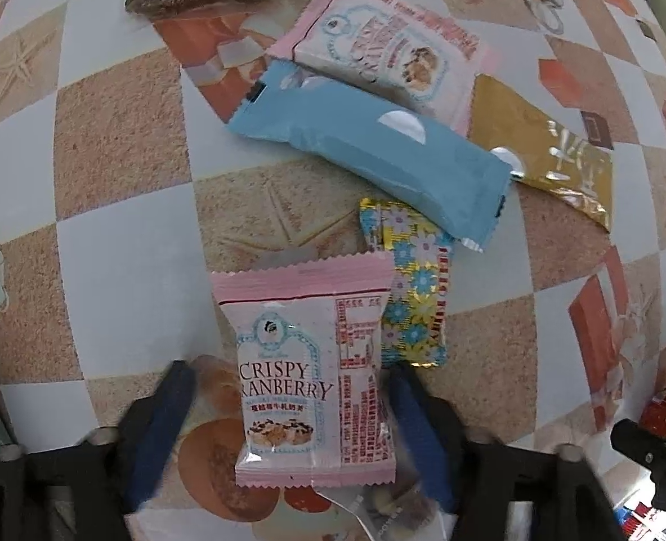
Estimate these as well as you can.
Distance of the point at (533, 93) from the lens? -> 13.4 centimeters
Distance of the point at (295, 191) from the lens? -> 12.0 centimeters
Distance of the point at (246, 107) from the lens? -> 11.2 centimeters
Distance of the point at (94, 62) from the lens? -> 10.9 centimeters
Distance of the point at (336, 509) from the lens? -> 12.4 centimeters
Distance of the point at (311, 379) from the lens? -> 10.3 centimeters
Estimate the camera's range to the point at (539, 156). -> 12.0 centimeters
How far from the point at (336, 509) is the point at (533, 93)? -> 21.3 centimeters
